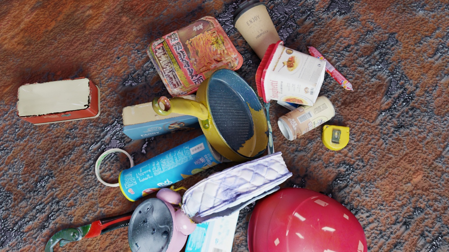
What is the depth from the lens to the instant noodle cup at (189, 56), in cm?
76.1
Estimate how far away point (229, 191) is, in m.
0.560
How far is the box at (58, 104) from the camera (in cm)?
74.7
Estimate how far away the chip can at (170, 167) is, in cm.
66.4
